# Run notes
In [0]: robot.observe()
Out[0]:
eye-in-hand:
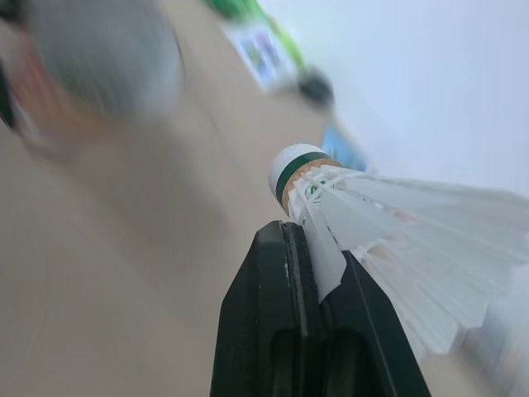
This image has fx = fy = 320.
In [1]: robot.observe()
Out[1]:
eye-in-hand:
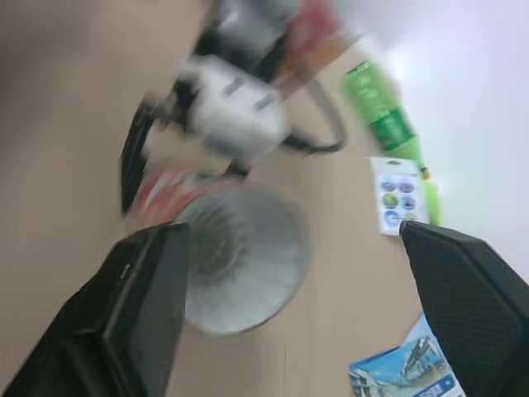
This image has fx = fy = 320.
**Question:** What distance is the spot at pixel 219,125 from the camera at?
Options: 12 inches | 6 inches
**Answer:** 6 inches

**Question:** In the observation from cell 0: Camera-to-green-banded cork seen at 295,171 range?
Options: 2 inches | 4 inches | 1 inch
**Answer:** 4 inches

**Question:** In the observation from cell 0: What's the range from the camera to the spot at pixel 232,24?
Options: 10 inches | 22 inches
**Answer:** 22 inches

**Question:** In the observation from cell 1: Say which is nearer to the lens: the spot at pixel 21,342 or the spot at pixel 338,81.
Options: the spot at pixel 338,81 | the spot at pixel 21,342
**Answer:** the spot at pixel 21,342

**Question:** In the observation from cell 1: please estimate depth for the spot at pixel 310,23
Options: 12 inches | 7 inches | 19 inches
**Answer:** 12 inches

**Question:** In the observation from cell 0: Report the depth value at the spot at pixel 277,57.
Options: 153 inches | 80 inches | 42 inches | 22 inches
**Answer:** 22 inches

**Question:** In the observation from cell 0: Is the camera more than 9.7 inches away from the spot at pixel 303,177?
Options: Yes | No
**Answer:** No

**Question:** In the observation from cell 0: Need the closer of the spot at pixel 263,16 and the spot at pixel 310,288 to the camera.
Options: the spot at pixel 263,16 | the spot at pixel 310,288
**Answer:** the spot at pixel 310,288

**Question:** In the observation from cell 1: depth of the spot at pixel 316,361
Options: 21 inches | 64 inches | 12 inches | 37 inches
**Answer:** 12 inches

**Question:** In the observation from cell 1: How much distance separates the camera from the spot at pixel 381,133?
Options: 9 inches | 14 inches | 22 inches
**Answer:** 22 inches

